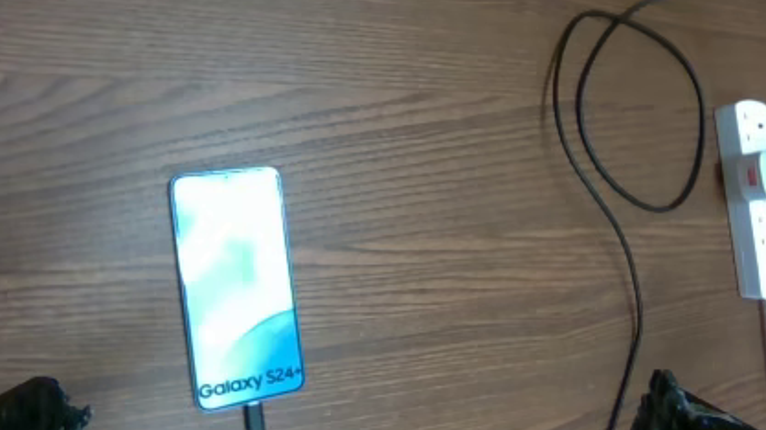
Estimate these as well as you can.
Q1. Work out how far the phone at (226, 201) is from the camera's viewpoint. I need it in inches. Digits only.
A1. 16

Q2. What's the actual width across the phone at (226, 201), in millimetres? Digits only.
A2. 73

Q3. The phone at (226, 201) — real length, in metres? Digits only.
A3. 0.16

